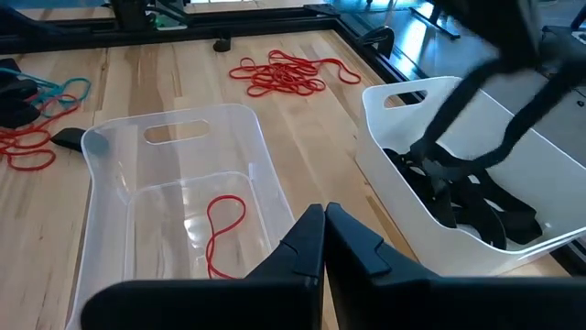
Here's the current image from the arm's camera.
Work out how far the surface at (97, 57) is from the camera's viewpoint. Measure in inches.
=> 18.4
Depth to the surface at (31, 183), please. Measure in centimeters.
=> 29.2
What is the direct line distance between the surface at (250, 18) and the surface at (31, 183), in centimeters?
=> 45.7
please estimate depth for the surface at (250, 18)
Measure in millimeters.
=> 583
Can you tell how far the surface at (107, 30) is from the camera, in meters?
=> 0.495
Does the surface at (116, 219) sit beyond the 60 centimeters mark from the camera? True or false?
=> false
